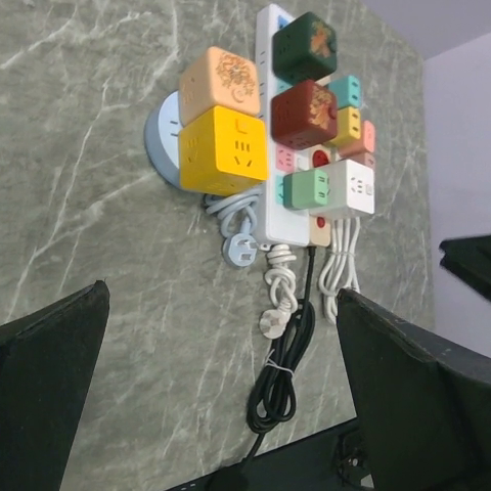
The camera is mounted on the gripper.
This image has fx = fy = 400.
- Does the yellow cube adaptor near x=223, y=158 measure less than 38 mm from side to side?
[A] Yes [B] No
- [B] No
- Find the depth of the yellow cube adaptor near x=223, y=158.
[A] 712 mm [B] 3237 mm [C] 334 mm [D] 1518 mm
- [C] 334 mm
